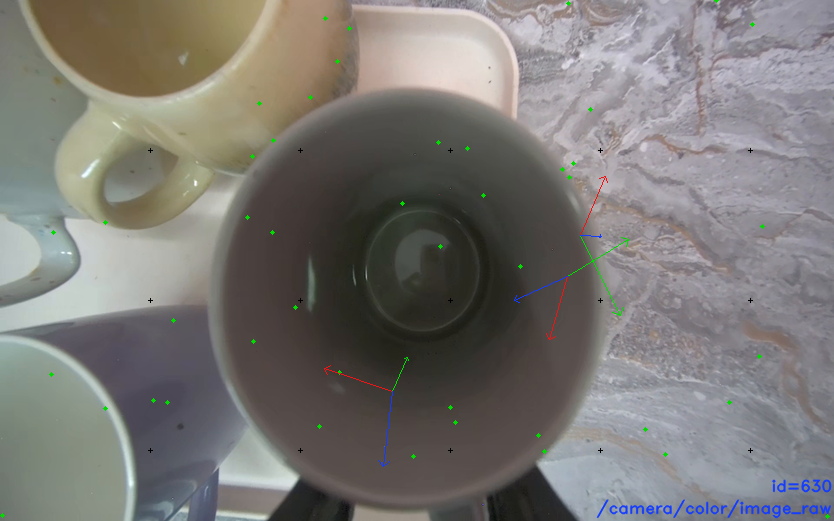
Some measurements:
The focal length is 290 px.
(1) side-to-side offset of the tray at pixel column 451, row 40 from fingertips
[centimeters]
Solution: Looks like 2.1 centimetres right.
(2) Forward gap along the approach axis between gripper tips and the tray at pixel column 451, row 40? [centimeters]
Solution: 14.0 centimetres from the fingertips.
